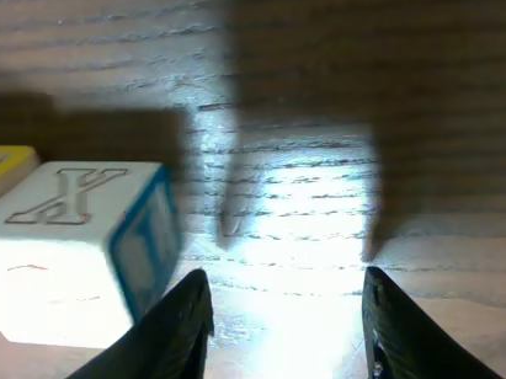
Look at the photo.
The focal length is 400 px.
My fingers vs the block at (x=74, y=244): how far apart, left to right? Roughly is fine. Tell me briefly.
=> The left/right gap between the gripper fingers and the block at (x=74, y=244) measures 4 cm left.
